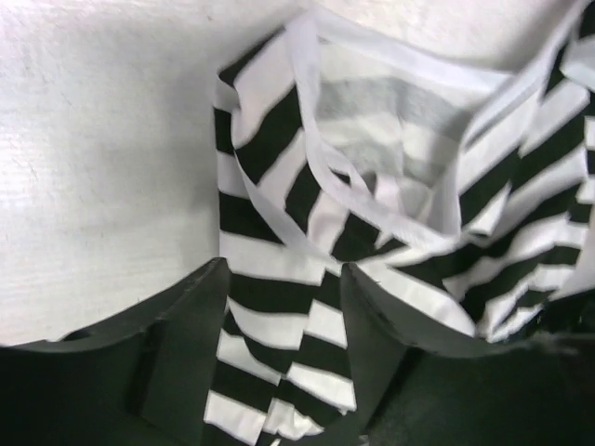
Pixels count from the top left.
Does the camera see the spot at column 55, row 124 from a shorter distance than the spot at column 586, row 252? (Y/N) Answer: Y
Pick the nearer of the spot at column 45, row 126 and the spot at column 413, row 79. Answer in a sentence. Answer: The spot at column 45, row 126 sits closer.
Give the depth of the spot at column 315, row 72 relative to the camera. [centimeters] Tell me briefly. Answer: About 17.3 centimetres.
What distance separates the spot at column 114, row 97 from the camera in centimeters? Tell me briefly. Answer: About 15.5 centimetres.
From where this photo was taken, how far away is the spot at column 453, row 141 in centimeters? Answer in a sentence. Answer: It's about 22.6 centimetres away.
